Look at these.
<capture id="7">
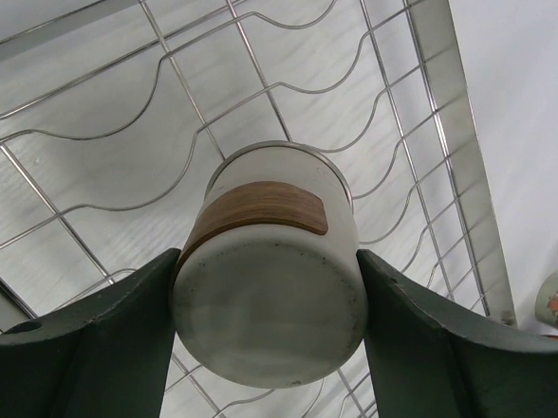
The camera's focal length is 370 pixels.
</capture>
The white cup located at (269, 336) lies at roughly 117 mm from the camera.
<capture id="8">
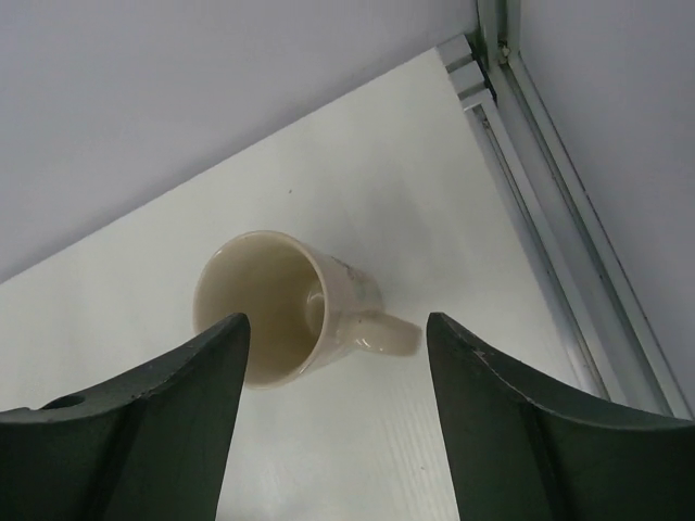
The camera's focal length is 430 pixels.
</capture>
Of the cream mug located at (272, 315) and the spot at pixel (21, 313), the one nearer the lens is the cream mug located at (272, 315).
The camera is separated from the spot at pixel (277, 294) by 323 mm.
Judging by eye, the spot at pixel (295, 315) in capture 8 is 355 mm from the camera.
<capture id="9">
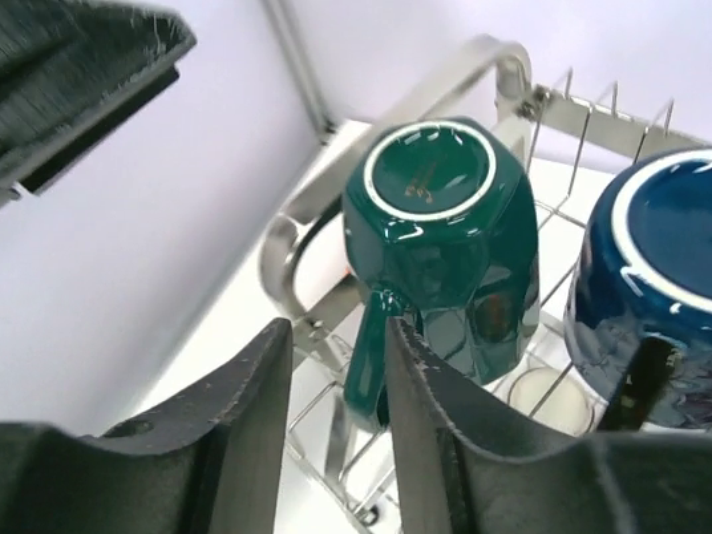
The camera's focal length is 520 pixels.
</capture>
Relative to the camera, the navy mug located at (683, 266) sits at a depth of 170 mm.
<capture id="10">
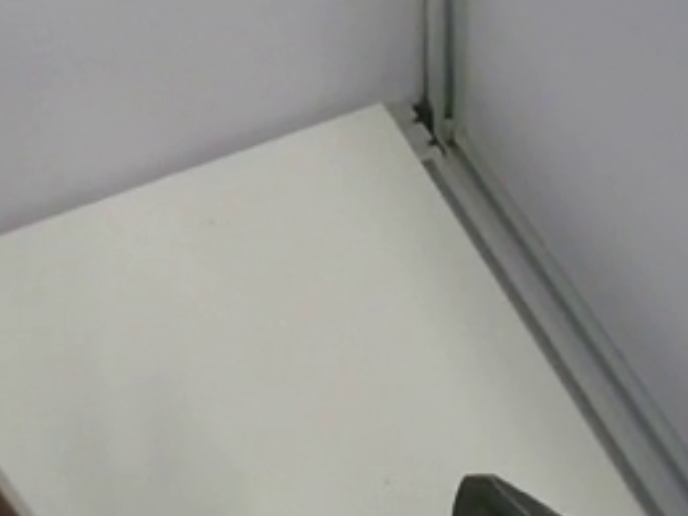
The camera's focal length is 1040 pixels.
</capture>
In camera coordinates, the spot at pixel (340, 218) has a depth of 815 mm.
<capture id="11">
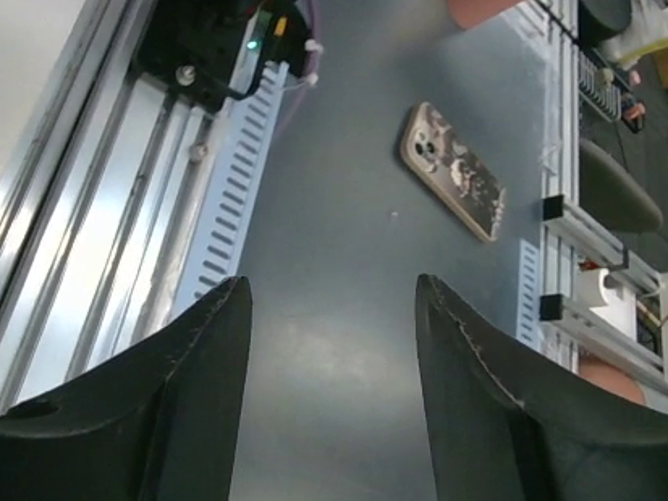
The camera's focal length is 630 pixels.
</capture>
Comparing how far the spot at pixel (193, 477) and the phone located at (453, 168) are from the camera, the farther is the phone located at (453, 168).
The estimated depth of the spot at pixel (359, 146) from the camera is 551 mm.
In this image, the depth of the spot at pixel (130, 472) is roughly 67 mm.
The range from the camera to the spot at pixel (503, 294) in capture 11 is 656 mm.
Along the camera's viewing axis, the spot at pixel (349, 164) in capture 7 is 300 mm out.
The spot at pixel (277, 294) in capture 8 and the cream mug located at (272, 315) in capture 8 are 16 mm apart.
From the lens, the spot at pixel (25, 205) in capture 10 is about 844 mm away.
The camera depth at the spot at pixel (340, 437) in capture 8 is 364 mm.
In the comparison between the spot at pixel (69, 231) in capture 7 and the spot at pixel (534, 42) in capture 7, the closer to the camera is the spot at pixel (69, 231) in capture 7.
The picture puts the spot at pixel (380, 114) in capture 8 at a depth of 379 mm.
